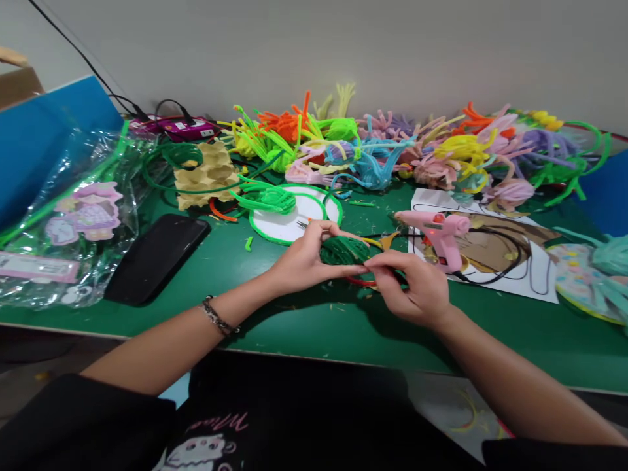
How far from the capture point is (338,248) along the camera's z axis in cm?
20.5

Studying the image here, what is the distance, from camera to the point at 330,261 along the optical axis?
21.5 centimetres

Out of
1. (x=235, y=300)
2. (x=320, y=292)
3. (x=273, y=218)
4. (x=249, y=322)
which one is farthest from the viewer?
(x=273, y=218)

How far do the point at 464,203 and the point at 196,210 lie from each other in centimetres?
48.7

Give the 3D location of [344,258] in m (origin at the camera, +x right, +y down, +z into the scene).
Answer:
(0.029, 0.031, 0.206)

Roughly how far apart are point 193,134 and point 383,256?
1.772 ft

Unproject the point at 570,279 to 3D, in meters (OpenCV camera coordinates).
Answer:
(0.372, 0.085, 0.322)

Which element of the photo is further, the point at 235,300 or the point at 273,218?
the point at 273,218

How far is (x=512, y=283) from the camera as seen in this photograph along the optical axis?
1.007ft

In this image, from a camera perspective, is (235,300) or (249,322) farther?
(249,322)

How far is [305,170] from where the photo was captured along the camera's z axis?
0.36m

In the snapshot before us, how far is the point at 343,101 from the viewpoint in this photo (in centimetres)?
42.6

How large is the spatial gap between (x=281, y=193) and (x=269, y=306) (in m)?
0.20

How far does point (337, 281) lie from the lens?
0.931 ft

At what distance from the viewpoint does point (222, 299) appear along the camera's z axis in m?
0.20

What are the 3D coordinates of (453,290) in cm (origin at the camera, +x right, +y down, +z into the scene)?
(19.3, 10.1, 29.8)

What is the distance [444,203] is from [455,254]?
0.15m

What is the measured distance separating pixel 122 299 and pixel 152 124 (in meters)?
0.50

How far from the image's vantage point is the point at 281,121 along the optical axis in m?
0.37

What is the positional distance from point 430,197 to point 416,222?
11.7 centimetres

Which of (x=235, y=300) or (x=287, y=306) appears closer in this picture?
(x=235, y=300)

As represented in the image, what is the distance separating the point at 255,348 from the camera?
0.23 meters

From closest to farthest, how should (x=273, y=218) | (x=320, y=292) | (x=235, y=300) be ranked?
(x=235, y=300)
(x=320, y=292)
(x=273, y=218)
